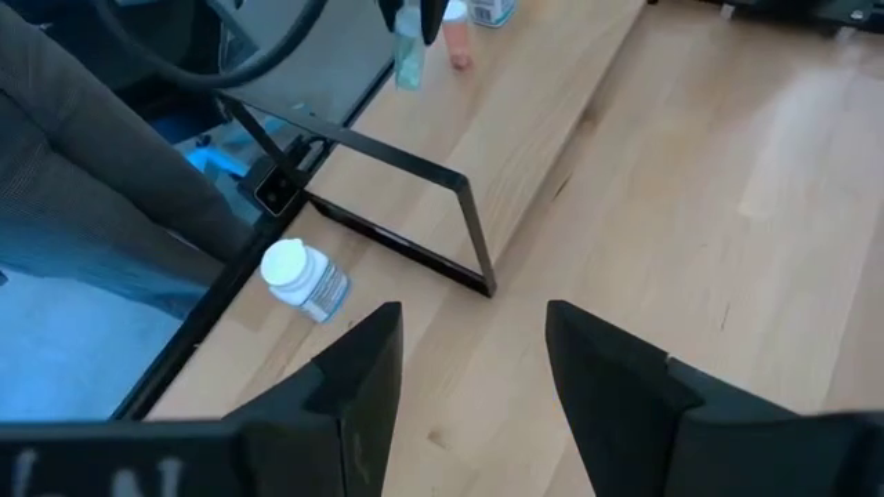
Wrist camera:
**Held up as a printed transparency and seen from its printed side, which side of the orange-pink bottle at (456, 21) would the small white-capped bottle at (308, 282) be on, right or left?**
Left

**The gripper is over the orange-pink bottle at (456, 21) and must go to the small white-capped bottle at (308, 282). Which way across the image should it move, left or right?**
Left

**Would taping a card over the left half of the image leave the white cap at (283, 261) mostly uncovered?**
No

